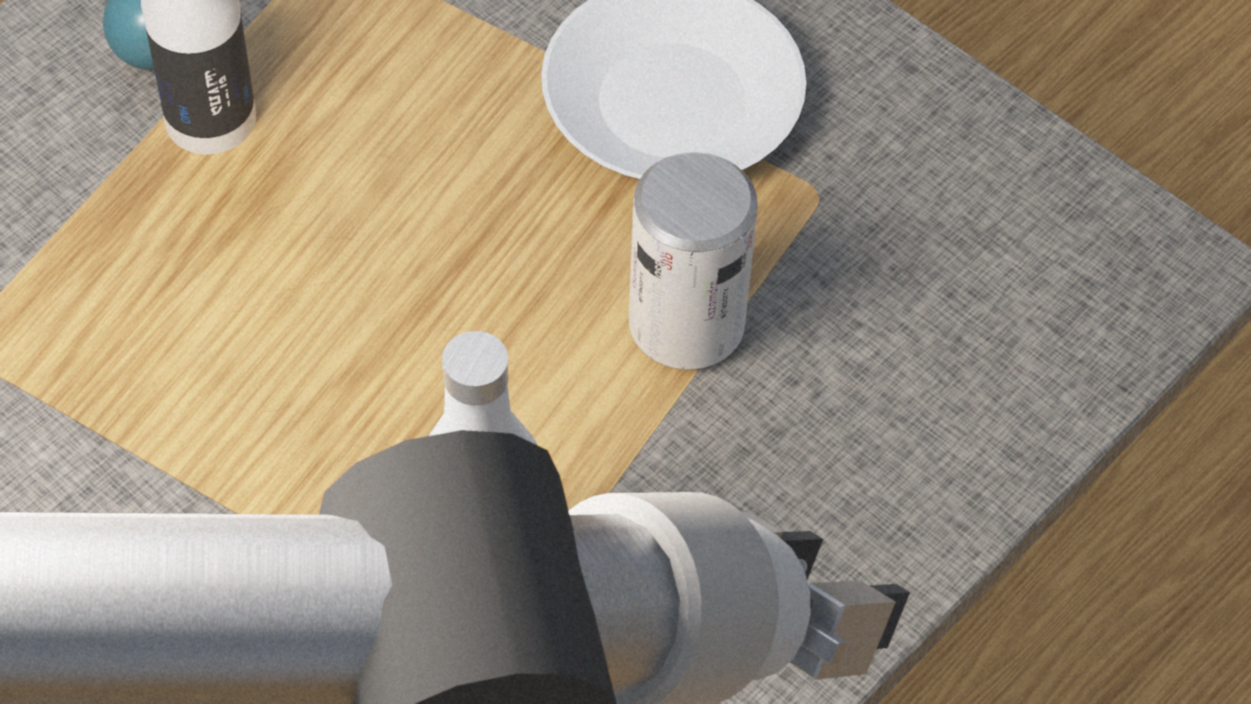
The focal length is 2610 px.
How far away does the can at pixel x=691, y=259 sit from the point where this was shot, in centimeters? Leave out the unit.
138
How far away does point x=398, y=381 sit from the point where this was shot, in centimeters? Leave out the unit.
146
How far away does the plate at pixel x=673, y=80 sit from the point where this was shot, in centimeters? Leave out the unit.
158
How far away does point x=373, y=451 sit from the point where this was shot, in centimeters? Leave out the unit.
144
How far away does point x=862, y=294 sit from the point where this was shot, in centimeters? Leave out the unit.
151
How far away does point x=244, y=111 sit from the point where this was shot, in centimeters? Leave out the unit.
154
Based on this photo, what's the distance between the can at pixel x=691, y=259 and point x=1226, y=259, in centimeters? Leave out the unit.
35
